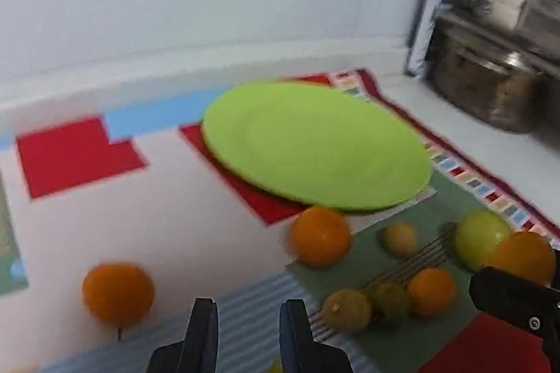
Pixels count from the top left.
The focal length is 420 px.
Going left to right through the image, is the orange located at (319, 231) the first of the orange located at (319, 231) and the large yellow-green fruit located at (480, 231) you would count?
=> Yes.
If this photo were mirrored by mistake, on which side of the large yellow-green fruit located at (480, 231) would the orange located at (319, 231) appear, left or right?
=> Right.
